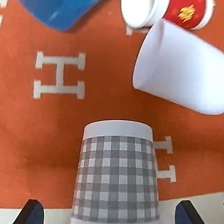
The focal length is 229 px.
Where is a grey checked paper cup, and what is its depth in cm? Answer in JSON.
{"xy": [116, 189], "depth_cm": 14.5}
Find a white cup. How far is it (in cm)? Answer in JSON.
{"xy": [186, 71], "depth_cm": 17.4}
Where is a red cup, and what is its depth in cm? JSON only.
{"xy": [168, 0], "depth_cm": 17.2}
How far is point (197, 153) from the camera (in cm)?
23.4
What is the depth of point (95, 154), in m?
0.157
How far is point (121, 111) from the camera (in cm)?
21.5
